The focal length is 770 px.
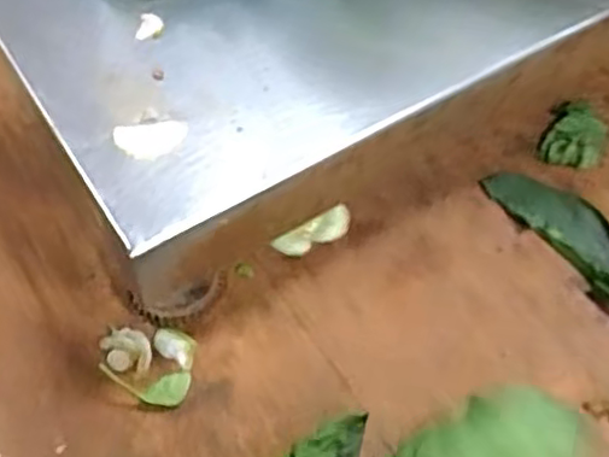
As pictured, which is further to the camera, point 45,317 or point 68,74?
point 45,317

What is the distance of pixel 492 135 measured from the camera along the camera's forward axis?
528 millimetres

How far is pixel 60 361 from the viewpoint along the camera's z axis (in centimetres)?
42.2

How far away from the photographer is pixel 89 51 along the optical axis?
0.377 m

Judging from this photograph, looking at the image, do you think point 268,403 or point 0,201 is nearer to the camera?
point 268,403

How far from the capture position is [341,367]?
436 mm

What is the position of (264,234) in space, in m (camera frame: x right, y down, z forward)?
(-0.019, 0.003, 0.362)

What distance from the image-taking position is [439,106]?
0.370 m

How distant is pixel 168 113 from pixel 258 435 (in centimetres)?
17.5

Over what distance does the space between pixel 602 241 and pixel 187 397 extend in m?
0.261

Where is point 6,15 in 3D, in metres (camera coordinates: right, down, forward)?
(-0.154, -0.111, 0.385)

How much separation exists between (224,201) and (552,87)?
0.972 feet

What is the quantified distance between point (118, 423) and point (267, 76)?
197mm

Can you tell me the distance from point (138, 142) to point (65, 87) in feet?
0.173

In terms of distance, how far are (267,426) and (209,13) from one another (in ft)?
0.713

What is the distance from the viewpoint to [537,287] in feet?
1.552

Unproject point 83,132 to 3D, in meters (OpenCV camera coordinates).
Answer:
(-0.101, -0.044, 0.346)

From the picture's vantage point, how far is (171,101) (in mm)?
357

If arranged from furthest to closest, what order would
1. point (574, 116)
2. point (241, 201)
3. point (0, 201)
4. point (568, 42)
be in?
point (574, 116), point (0, 201), point (568, 42), point (241, 201)

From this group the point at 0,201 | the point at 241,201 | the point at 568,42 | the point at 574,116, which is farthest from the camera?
the point at 574,116

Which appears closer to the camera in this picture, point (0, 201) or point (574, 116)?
point (0, 201)

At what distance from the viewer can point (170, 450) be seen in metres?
0.401

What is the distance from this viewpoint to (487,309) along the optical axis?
463mm
